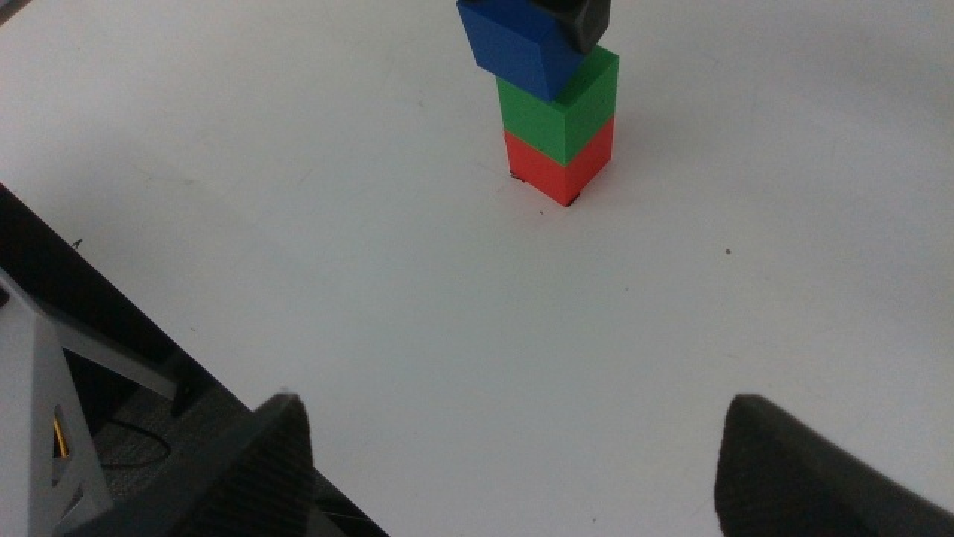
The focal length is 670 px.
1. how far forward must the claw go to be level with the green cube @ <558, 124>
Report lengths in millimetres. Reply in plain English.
The forward distance from the fingertips along the gripper's pointing direction to the green cube @ <558, 124> is 285 mm.
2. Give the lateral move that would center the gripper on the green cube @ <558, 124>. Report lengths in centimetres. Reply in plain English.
Lining my fingers up with the green cube @ <558, 124> takes a sideways move of 4 cm right.
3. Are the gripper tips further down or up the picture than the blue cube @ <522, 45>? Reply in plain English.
In the picture, the gripper tips appear further down.
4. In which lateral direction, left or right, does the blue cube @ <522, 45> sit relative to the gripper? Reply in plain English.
From the hand's current position, the blue cube @ <522, 45> is to the right.
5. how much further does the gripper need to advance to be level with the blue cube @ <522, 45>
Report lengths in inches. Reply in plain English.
The remaining forward travel before the fingers are even with the blue cube @ <522, 45> is 10 in.
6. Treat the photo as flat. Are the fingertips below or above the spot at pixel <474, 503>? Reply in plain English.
The fingertips appear above the spot at pixel <474, 503> in the photo.
